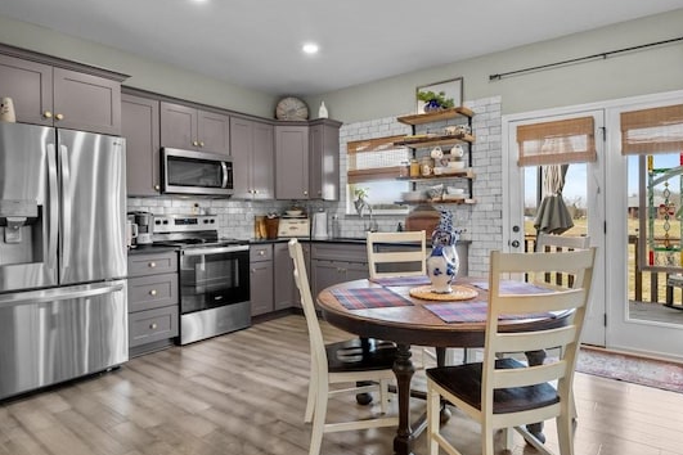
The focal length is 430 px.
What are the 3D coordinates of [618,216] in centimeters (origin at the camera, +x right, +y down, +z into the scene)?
(230, -9, 346)

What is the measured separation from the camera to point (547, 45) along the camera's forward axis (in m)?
3.73

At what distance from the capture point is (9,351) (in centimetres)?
286

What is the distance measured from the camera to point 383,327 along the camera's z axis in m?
1.71

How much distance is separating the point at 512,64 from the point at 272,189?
9.69ft

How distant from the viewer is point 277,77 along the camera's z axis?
4.90m

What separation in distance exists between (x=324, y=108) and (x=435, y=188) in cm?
177

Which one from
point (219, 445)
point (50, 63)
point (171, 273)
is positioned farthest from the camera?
point (171, 273)

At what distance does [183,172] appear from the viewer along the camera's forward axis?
435 centimetres

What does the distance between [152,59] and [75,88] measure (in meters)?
1.28

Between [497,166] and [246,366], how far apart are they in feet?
9.34

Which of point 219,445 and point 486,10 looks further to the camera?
point 486,10

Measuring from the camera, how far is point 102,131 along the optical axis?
3403 mm

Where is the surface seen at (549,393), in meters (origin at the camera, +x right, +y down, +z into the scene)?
(0.83, 0.66, 1.69)

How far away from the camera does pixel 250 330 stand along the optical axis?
4.46 meters

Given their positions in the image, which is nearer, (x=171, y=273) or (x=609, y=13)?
(x=609, y=13)

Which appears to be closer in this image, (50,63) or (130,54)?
(50,63)

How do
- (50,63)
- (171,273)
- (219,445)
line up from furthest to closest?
(171,273)
(50,63)
(219,445)

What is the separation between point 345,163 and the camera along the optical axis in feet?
17.4

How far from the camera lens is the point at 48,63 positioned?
3141 millimetres

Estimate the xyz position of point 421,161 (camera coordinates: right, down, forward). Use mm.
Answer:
(835, -690, 4439)

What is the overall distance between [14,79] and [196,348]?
7.93ft

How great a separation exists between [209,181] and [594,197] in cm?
367
